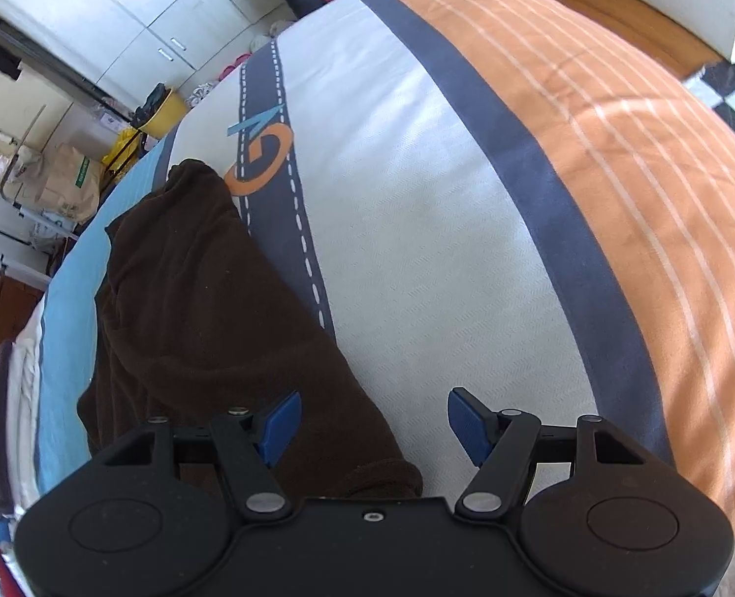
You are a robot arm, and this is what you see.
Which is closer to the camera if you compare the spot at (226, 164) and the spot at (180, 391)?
spot at (180, 391)

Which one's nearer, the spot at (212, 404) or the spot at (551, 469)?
spot at (551, 469)

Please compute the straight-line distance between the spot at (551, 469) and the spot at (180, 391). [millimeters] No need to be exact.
212

